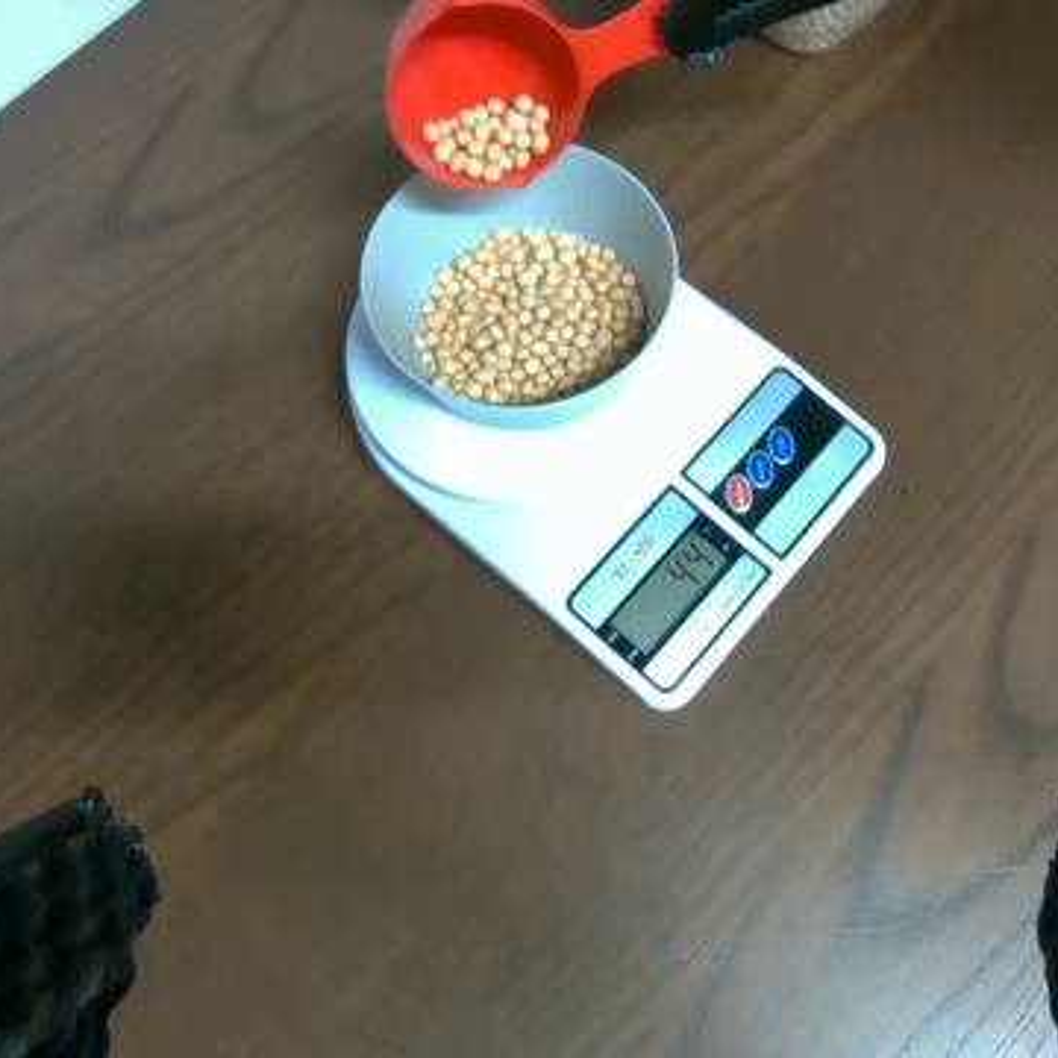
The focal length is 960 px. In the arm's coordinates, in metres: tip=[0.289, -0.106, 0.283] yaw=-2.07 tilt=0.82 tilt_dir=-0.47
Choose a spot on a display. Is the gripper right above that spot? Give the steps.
Display: pixel (677, 574)
Going straight down, the gripper lands at: (615, 886)
Error right in the image ≈ 0.026 m
Error up in the image ≈ 0.120 m
Image right, in the arm's axes = (cos(yaw), sin(yaw)) = (cos(-2.07), sin(-2.07)) = (-0.479, -0.878)
Image up, in the arm's axes = (-sin(yaw), cos(yaw)) = (0.878, -0.479)
Move = error right × image right + error up × image up = 0.026 × (-0.479, -0.878) + 0.120 × (0.878, -0.479) = (0.093, -0.080) m
New position = tip + move = (0.289, -0.106) + (0.093, -0.080) = (0.382, -0.186) m
Distance to move = √(0.093² + (-0.080)²) = 0.123 m
Lined up (within 0.02 m)? 0.123 ≥ 0.02, so no
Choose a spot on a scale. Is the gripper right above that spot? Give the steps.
Scale: pixel (568, 515)
Going straight down, the gripper lands at: (615, 886)
Error right in the image ≈ -0.019 m
Error up in the image ≈ 0.143 m
Image right, in the arm's axes = (cos(yaw), sin(yaw)) = (cos(-2.07), sin(-2.07)) = (-0.479, -0.878)
Image up, in the arm's axes = (-sin(yaw), cos(yaw)) = (0.878, -0.479)
Move = error right × image right + error up × image up = -0.019 × (-0.479, -0.878) + 0.143 × (0.878, -0.479) = (0.135, -0.052) m
New position = tip + move = (0.289, -0.106) + (0.135, -0.052) = (0.424, -0.158) m
Distance to move = √(0.135² + (-0.052)²) = 0.145 m
Lined up (within 0.02 m)? 0.145 ≥ 0.02, so no
